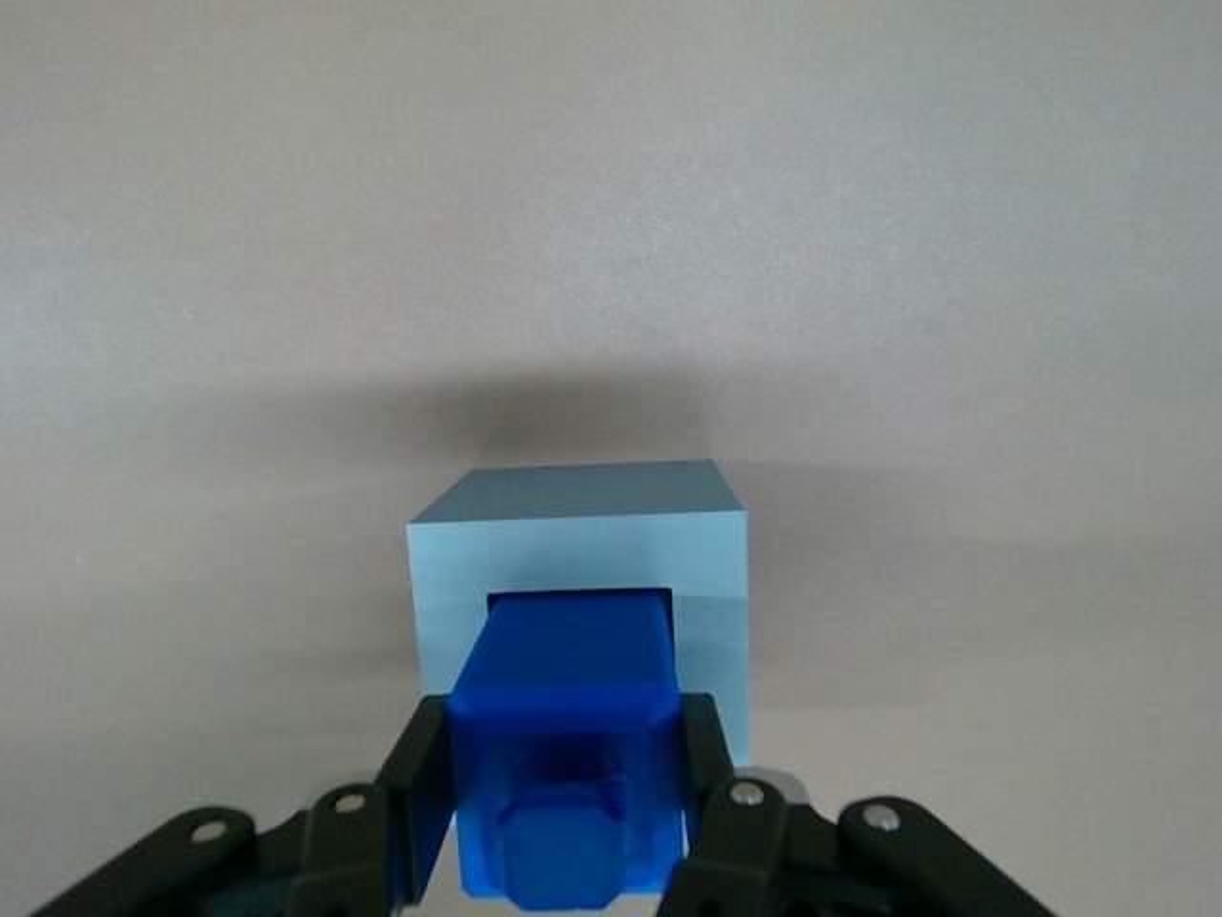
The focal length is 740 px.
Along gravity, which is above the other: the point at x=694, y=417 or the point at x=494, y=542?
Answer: point at x=494, y=542
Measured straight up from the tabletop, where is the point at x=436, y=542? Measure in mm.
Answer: 77
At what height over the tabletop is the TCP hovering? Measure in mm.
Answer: 125
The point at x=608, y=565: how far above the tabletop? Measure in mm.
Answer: 77
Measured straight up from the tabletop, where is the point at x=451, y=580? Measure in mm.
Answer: 77
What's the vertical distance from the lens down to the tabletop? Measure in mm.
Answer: 269
